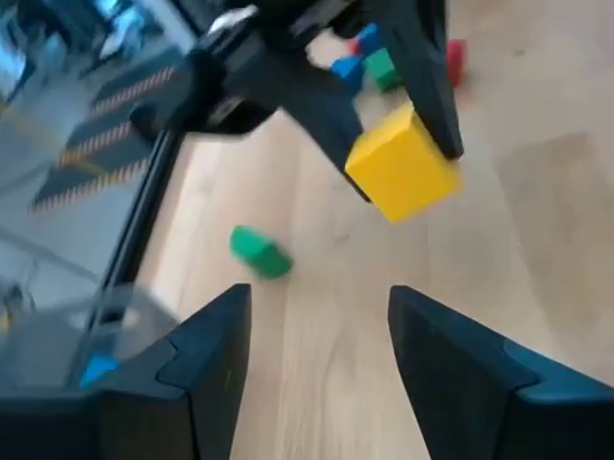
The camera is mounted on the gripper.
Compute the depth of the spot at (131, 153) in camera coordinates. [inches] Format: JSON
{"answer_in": 105.0}
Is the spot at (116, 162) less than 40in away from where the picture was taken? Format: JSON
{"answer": false}
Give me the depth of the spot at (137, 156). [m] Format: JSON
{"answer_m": 2.586}
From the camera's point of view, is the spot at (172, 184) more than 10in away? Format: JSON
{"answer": true}
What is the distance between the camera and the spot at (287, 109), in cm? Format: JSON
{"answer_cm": 17.4}
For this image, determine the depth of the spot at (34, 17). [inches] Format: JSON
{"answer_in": 150.7}
